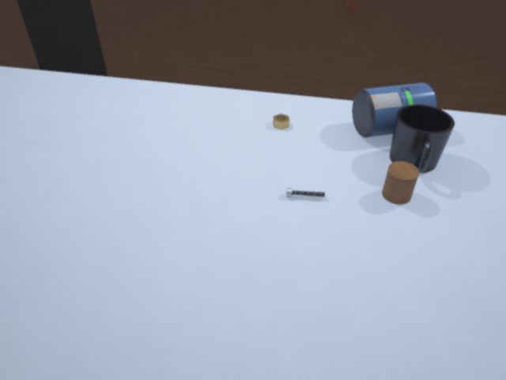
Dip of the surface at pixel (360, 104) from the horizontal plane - 90 deg
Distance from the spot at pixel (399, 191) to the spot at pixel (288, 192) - 14cm
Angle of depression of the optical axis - 41 deg
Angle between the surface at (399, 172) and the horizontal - 1 deg
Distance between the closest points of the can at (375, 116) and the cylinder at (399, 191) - 9cm
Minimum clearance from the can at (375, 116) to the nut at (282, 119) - 10cm
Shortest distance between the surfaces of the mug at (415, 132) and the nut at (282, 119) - 16cm
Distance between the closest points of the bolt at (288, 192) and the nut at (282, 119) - 15cm
